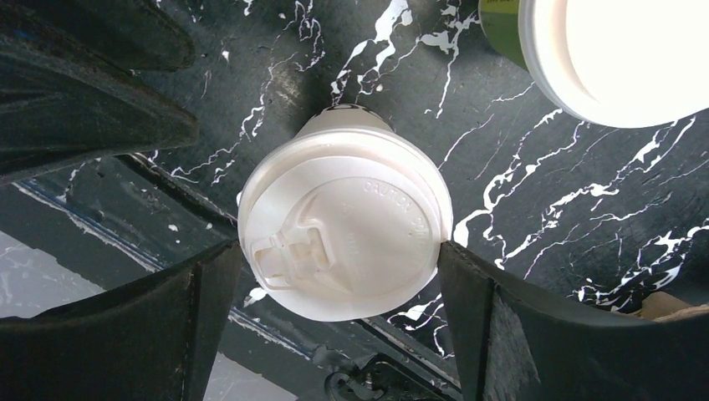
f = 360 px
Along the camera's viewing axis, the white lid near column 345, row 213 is 5.3 inches out.
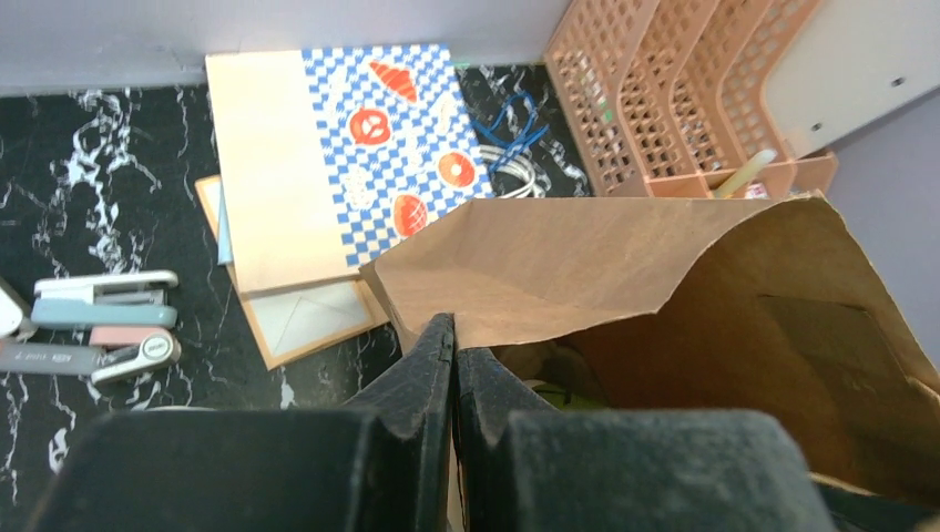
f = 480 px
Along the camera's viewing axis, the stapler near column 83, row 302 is 15.8 inches out.
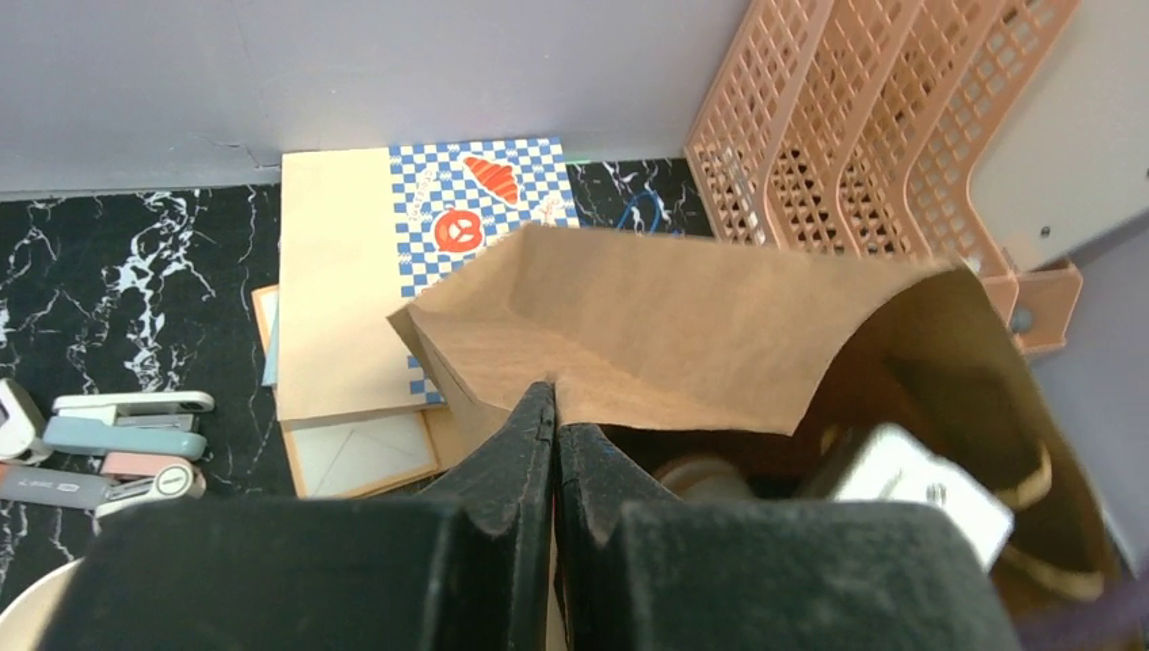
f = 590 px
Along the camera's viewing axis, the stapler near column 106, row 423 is 16.8 inches out.
